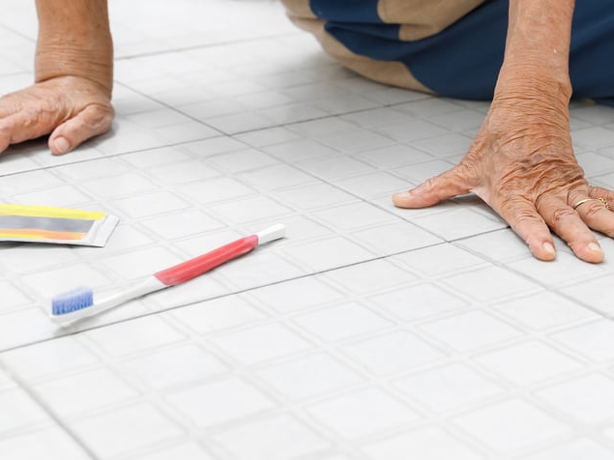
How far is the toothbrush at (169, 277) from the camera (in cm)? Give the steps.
Opposite edges: (49, 316), (283, 237)
True span across the line of sight: about 18.9 cm
Span in pixels = sqrt((283 - 49)^2 + (316 - 237)^2) = 247 px
Focal length: about 1250 px
Depth = focal length * true span / span in pixels = 1250 * 18.9 / 247 = 95.6 cm
